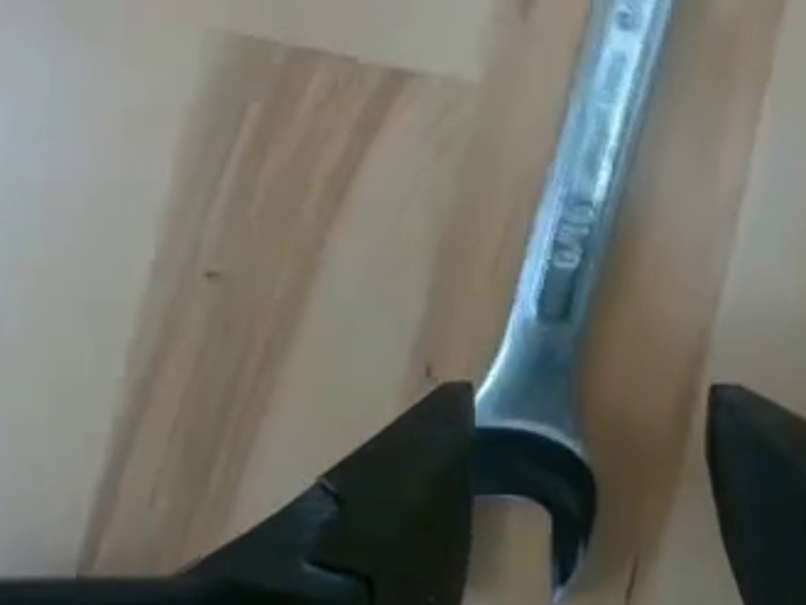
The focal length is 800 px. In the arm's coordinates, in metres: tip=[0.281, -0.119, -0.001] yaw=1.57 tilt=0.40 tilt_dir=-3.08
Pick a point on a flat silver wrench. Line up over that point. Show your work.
Flat silver wrench: pixel (586, 219)
Going straight down, the gripper lands at: (592, 409)
Error right in the image ≈ -0.001 m
Error up in the image ≈ 0.028 m
Image right, in the arm's axes = (cos(yaw), sin(yaw)) = (cos(1.57), sin(1.57)) = (0.001, 1.000)
Image up, in the arm's axes = (-sin(yaw), cos(yaw)) = (-1.000, 0.001)
Move = error right * image right + error up * image up = -0.001 * (0.001, 1.000) + 0.028 * (-1.000, 0.001) = (-0.028, -0.001) m
New position = tip + move = (0.281, -0.119) + (-0.028, -0.001) = (0.253, -0.120) m
Length of the move = sqrt((-0.028)^2 + (-0.001)^2) = 0.028 m
Lined up before the move (within 0.02 m)? 0.028 >= 0.02, so no
